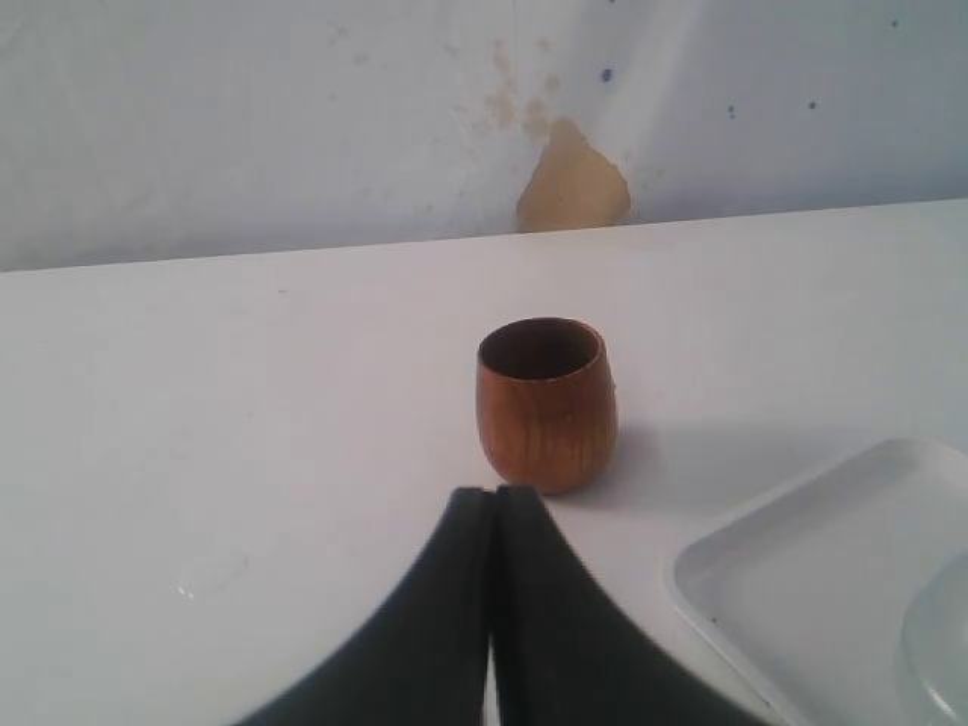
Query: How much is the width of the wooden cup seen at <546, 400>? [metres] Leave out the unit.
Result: 0.071
